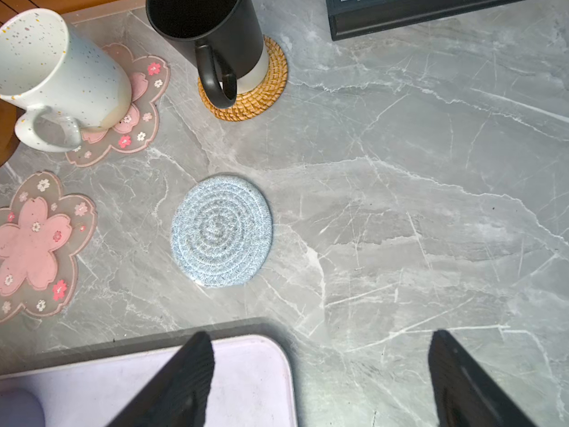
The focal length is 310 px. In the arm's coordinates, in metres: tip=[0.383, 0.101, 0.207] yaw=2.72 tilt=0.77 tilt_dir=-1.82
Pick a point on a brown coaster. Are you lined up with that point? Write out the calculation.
Brown coaster: pixel (250, 103)
Spot straight below the gripper: (352, 295)
Offset right in the image ~ -0.105 m
Offset up in the image ~ 0.188 m
Image right, in the arm's axes = (cos(yaw), sin(yaw)) = (cos(2.72), sin(2.72)) = (-0.912, 0.409)
Image up, in the arm's axes = (-sin(yaw), cos(yaw)) = (-0.409, -0.912)
Move = offset right * image right + offset up * image up = -0.105 * (-0.912, 0.409) + 0.188 * (-0.409, -0.912) = (0.019, -0.214) m
Goal = tip + move = (0.383, 0.101) + (0.019, -0.214) = (0.402, -0.113) m
Length of the move = sqrt(0.019**2 + (-0.214)**2) = 0.215 m
Lined up (within 0.02 m)? 0.215 >= 0.02, so no
